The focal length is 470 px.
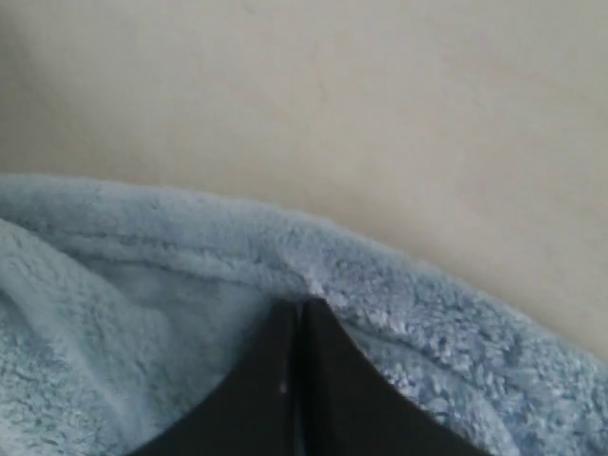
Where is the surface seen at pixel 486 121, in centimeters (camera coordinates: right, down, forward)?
(5.1, -2.4, 12.9)

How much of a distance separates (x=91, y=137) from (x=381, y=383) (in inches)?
4.84

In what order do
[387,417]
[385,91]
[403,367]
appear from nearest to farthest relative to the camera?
[387,417] → [403,367] → [385,91]

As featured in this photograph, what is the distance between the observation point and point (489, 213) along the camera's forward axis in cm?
12.2

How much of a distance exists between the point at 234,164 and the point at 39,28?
9.6 centimetres

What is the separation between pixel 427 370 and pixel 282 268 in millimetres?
43

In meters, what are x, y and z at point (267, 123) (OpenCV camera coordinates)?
(-0.011, -0.026, 0.144)

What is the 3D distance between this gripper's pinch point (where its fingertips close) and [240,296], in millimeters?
18

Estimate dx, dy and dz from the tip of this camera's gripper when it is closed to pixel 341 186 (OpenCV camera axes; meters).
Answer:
(0.012, -0.038, 0.013)

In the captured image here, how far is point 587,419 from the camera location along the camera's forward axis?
0.345 ft

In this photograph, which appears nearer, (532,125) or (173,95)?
(532,125)

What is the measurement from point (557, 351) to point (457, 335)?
22mm

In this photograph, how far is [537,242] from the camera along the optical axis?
118 mm

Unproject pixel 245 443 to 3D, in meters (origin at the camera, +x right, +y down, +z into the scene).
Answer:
(-0.007, 0.030, 0.060)

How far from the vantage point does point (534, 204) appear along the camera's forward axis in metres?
0.120

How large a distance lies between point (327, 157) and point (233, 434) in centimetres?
8.8

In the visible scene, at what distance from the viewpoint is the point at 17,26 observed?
17.4 cm

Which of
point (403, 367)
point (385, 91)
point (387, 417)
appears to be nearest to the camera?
point (387, 417)

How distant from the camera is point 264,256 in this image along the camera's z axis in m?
0.123

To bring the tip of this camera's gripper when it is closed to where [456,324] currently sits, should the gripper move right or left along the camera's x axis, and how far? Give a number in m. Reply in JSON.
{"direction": "right", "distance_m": 0.038}

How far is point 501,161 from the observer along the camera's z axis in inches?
4.93

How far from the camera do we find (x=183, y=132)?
148 millimetres

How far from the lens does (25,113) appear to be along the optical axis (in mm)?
162

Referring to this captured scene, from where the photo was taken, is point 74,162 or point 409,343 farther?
point 74,162

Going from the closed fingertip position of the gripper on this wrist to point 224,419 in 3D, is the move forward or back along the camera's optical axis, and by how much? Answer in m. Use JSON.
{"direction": "back", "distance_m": 0.053}

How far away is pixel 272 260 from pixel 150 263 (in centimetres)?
3.4

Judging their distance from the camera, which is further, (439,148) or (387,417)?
(439,148)
